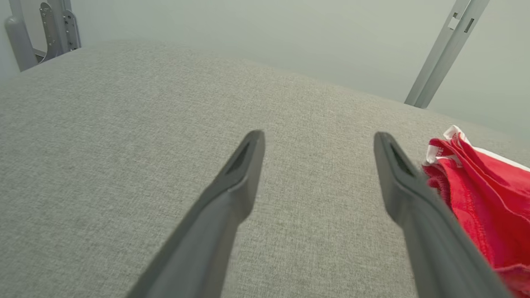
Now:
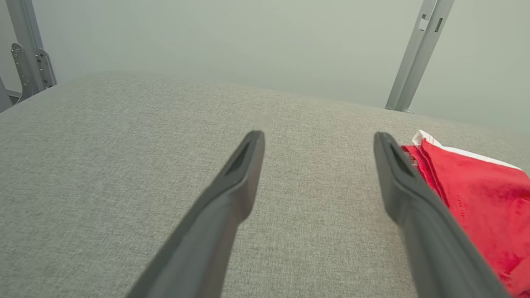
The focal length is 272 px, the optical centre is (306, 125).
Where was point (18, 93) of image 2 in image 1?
[43, 52]
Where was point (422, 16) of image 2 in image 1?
[453, 15]
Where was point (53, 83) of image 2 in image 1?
[77, 46]
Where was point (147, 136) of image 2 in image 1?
[176, 104]
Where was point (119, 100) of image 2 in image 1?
[149, 67]
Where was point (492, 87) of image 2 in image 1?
[516, 95]
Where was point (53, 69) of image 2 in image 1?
[79, 32]
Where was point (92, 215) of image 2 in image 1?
[123, 174]
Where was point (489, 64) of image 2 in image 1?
[516, 71]
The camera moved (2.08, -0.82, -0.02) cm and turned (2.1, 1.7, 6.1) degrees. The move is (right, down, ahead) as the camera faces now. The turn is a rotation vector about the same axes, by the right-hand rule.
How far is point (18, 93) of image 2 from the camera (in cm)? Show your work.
Match in image 1: (43, 52)
Lens distortion: too large to triangulate
Estimated depth ≈ 77.2 cm
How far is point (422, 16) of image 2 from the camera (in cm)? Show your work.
Match in image 1: (453, 15)
Lens distortion: small
Without the rotation = (453, 15) rotated by (-2.1, -1.7, -6.1) degrees = (429, 14)
Disparity in x = 429 − 422 = 7 px, too small to triangulate
Estimated depth ≈ 66.9 cm
